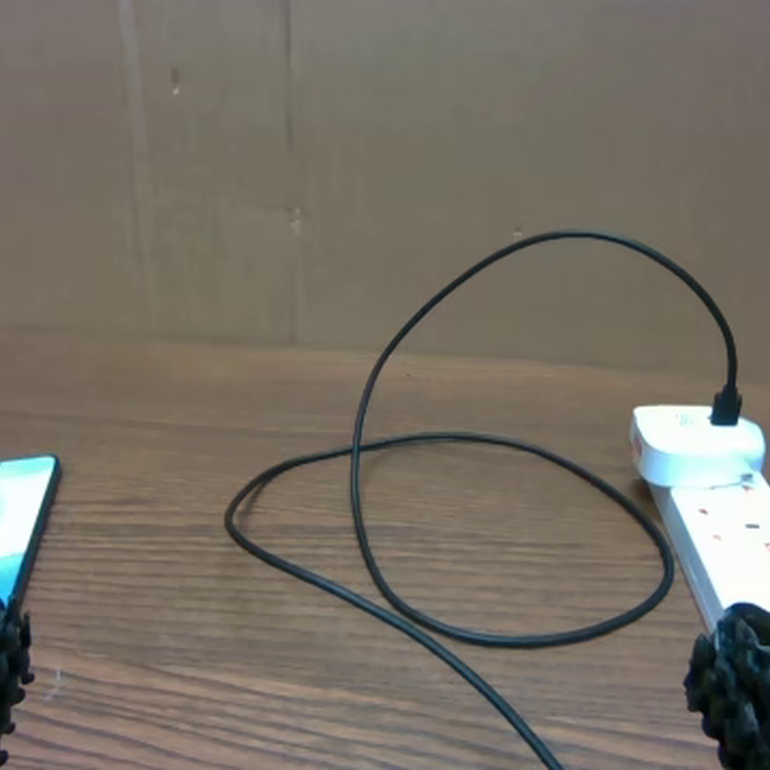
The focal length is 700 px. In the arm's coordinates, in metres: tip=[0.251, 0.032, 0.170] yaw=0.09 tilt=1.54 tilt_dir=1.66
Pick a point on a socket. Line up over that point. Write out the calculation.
Socket: at (736, 525)
Where the gripper would land: below the image
Error right in the image ≈ 0.191 m
Error up in the image ≈ 0.227 m
Image right, in the arm's axes = (cos(yaw), sin(yaw)) = (cos(0.09), sin(0.09)) = (0.996, 0.090)
Image up, in the arm's axes = (-sin(yaw), cos(yaw)) = (-0.090, 0.996)
Move = error right × image right + error up × image up = 0.191 × (0.996, 0.090) + 0.227 × (-0.090, 0.996) = (0.170, 0.243) m
New position = tip + move = (0.251, 0.032) + (0.170, 0.243) = (0.421, 0.275) m
Distance to move = √(0.170² + 0.243²) = 0.297 m
Lined up to begin with (within 0.02 m)? 0.297 ≥ 0.02, so no
